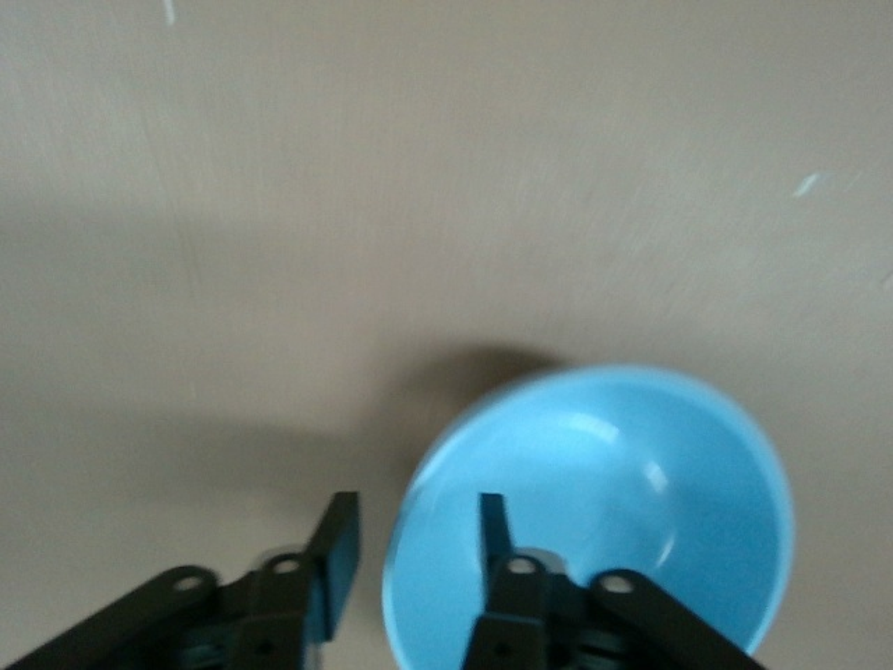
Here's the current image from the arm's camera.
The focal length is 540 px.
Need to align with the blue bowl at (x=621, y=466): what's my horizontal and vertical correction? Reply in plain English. Move the gripper 0.073 m right and 0.013 m up.
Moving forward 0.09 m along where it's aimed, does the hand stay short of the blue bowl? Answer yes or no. no
